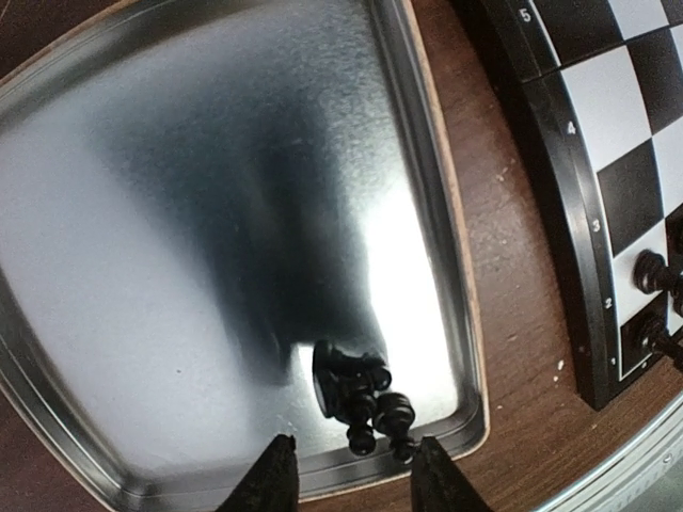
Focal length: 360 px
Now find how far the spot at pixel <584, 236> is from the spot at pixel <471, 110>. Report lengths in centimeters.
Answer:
5 centimeters.
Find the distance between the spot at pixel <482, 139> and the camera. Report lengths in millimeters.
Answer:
96 millimeters.
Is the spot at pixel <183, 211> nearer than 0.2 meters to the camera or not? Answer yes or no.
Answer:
Yes.
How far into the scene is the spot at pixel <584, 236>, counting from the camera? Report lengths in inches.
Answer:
4 inches.
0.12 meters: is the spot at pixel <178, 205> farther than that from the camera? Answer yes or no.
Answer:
No.
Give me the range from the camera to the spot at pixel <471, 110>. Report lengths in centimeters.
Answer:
9 centimeters.
